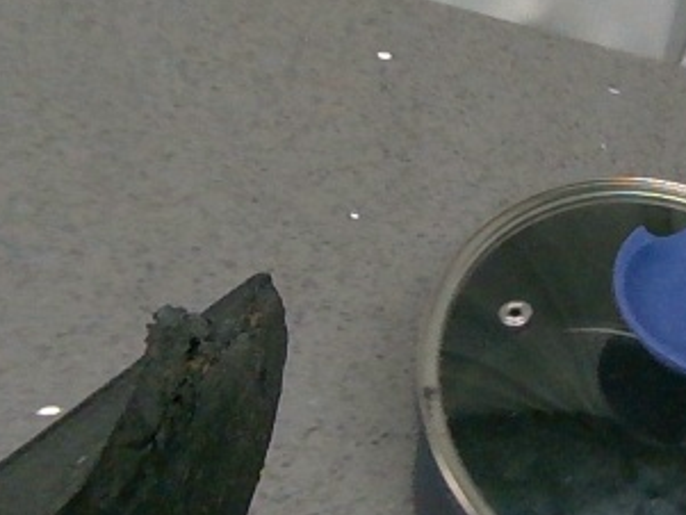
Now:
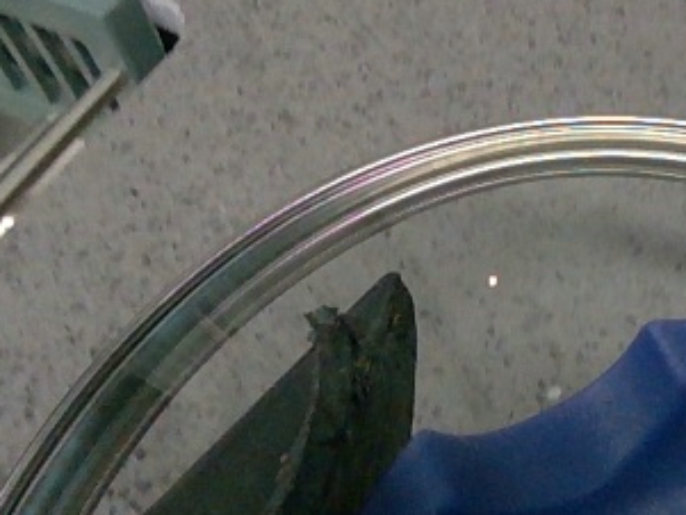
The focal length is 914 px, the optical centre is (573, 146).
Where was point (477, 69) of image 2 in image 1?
[118, 122]
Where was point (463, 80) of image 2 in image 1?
[108, 128]
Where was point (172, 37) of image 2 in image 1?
out of view
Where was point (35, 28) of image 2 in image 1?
out of view
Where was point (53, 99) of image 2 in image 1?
out of view
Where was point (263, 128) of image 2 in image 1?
out of view
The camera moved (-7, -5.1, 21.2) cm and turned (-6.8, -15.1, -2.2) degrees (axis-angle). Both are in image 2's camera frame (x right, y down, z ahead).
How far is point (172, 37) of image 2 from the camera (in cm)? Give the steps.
Same point in image 1: out of view, so can't triangulate
Depth: about 30.1 cm
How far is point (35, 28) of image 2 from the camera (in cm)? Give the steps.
Same point in image 1: out of view, so can't triangulate
Depth: about 30.3 cm
